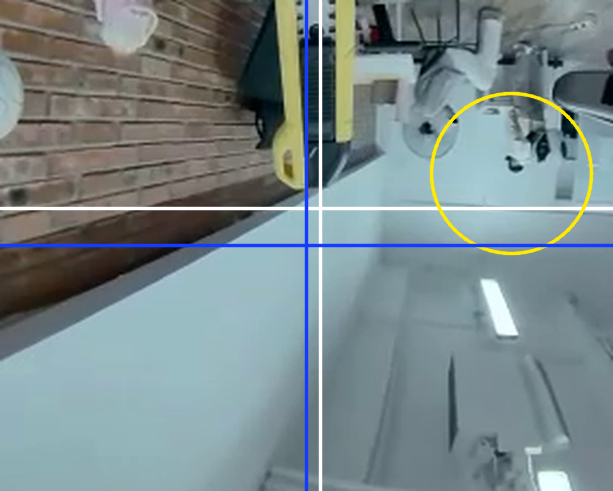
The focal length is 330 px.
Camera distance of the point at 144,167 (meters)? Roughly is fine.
0.8 m
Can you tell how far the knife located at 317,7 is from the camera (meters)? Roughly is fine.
0.1 m
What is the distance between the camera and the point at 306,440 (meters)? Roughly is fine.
2.3 m
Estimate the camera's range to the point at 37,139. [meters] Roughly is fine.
0.5 m
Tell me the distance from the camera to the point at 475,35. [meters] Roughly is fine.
2.5 m
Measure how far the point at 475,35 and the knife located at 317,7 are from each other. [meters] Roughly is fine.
3.5 m
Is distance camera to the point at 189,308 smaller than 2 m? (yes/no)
yes
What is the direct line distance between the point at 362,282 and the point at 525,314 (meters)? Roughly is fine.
2.1 m
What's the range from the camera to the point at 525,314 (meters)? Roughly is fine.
3.7 m
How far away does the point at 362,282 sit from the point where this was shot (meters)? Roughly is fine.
3.7 m
